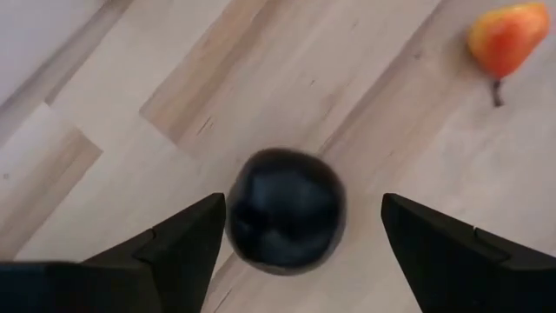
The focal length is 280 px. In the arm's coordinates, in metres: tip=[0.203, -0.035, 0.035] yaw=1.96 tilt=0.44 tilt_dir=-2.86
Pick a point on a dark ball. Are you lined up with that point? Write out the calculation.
Dark ball: pixel (285, 209)
Spot straight below the gripper: (303, 206)
Offset right in the image ≈ -0.008 m
Offset up in the image ≈ -0.001 m
Image right, in the arm's axes = (cos(yaw), sin(yaw)) = (cos(1.96), sin(1.96)) = (-0.379, 0.925)
Image up, in the arm's axes = (-sin(yaw), cos(yaw)) = (-0.925, -0.379)
Move = offset right × image right + offset up × image up = -0.008 × (-0.379, 0.925) + (-0.001) × (-0.925, -0.379) = (0.004, -0.007) m
New position = tip + move = (0.203, -0.035) + (0.004, -0.007) = (0.207, -0.042) m
Length of the move = √(0.004² + (-0.007)²) = 0.008 m
Lined up (within 0.02 m)? 0.008 < 0.02, so yes
